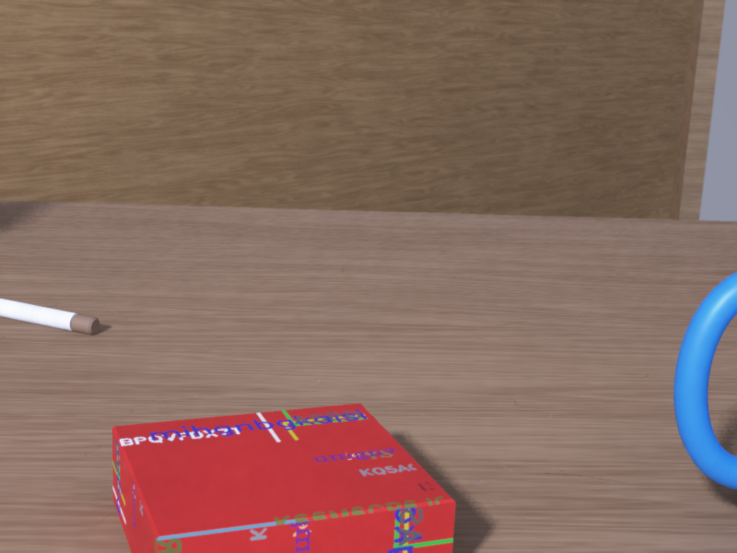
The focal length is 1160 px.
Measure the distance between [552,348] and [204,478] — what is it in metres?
0.257

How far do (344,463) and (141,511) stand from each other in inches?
2.48

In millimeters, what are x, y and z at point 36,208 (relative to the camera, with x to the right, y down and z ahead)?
(-231, -47, 804)

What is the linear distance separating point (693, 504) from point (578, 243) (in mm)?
393

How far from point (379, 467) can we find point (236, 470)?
4.3 centimetres

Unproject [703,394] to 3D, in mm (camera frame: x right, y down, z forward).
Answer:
(100, 35, 345)

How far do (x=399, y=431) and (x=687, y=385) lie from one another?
0.133 m

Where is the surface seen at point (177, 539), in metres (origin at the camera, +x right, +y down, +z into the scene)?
(-0.050, 0.068, 0.302)

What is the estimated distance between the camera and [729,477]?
35.4cm

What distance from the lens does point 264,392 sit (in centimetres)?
48.0

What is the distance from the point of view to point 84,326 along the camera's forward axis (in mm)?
538

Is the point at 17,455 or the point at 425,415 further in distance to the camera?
the point at 425,415

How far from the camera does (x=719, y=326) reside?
1.114 feet

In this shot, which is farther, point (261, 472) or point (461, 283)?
point (461, 283)

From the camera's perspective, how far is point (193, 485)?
13.01 inches

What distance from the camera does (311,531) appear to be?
0.315 metres

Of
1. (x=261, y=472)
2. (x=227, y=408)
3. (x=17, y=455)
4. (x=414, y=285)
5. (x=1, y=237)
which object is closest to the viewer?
(x=261, y=472)

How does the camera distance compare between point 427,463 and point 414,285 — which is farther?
point 414,285

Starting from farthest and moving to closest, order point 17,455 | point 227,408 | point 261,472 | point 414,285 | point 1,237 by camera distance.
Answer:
1. point 1,237
2. point 414,285
3. point 227,408
4. point 17,455
5. point 261,472

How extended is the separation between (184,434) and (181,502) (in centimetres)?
4.8

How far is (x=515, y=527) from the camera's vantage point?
1.221ft

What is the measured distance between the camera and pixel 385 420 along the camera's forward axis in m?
0.455

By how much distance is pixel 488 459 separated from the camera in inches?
16.68
